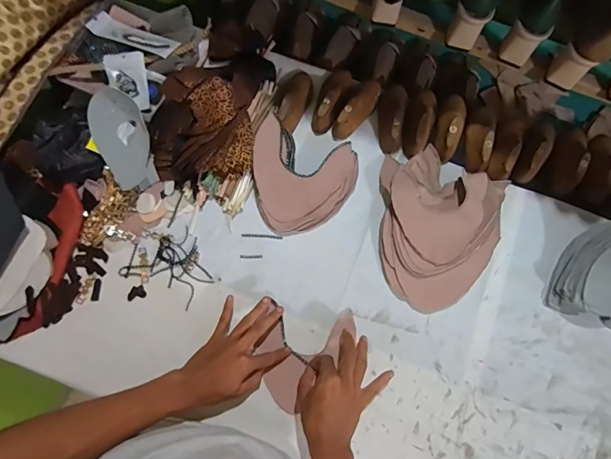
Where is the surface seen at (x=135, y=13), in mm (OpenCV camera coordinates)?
(-320, -406, 713)

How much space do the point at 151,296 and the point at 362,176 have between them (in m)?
0.423

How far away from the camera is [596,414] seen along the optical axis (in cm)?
59.5

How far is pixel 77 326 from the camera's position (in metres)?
0.616

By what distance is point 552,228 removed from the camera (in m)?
0.679

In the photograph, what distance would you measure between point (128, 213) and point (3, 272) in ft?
0.666

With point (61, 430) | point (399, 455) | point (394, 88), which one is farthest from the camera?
point (394, 88)

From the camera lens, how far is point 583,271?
0.601 meters

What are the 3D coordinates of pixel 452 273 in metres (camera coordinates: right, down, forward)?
(0.240, 0.072, 0.619)

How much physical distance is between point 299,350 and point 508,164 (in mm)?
472

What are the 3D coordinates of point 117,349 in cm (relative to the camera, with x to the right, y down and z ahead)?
(-30.4, 19.4, 61.3)

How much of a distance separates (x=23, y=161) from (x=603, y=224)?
1005 mm

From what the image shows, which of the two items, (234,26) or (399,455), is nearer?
(399,455)

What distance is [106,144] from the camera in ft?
2.103

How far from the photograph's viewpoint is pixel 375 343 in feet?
2.023

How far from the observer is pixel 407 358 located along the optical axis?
0.611 meters

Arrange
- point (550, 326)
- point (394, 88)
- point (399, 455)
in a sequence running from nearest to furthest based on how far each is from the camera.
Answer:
point (399, 455) < point (550, 326) < point (394, 88)

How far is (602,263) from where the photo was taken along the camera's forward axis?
582 millimetres

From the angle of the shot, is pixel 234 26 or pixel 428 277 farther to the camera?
pixel 234 26

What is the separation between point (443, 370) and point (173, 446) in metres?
0.412

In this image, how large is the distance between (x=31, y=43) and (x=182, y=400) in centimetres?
64.2

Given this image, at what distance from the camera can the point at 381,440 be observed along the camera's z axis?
578mm
